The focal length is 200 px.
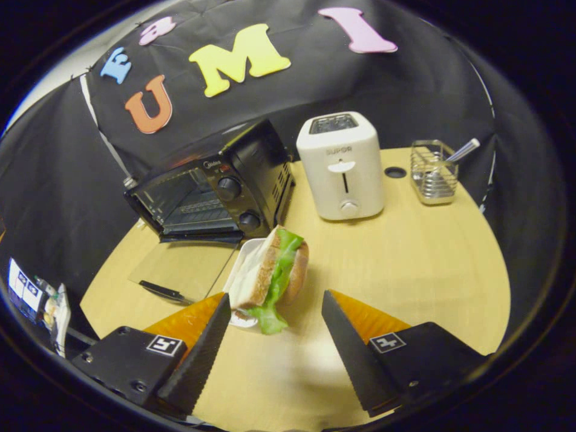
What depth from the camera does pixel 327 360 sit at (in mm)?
164

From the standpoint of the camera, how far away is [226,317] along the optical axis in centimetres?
11.7

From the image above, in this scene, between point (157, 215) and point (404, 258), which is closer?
point (404, 258)

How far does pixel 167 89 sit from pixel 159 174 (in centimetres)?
68.4

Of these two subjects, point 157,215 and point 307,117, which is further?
point 307,117

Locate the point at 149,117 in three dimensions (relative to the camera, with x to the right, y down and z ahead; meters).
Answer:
(-0.678, -0.579, 0.666)

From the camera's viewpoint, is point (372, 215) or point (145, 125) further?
point (145, 125)

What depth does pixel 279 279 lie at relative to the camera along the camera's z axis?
0.554 ft

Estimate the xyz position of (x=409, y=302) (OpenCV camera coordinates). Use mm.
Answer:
(164, 125, 194)

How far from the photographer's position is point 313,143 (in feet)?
0.871

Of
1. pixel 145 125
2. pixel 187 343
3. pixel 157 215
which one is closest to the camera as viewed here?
pixel 187 343

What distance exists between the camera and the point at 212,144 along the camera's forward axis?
0.296 meters

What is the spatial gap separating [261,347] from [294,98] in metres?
0.735

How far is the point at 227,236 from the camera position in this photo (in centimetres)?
37.5

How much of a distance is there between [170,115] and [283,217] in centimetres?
78.2

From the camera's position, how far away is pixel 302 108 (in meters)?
0.566

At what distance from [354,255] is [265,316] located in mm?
186

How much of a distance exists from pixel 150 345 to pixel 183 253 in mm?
408

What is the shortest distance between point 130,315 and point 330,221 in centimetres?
51.7

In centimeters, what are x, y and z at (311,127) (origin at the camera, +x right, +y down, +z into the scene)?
(4.8, -18.4, 32.5)

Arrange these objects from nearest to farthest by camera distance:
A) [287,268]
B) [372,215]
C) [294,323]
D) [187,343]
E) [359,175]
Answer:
[187,343]
[287,268]
[294,323]
[359,175]
[372,215]

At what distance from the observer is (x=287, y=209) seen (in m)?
0.423

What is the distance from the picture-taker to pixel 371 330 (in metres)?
0.080
